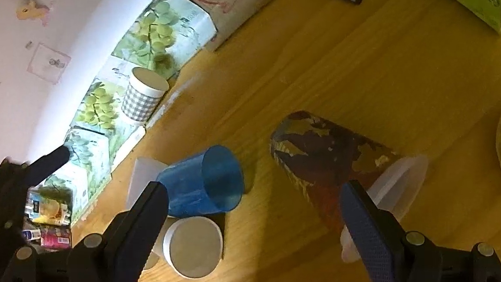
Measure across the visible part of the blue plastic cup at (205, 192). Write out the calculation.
Actual size ≈ 6.2 cm
Opposite edges: (193, 156), (212, 213)
Size in pixels = sqrt((212 - 193)^2 + (213 - 156)^2) = 60 px
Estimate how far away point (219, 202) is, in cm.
25.8
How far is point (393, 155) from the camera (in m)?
0.15
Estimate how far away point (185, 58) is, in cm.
44.0
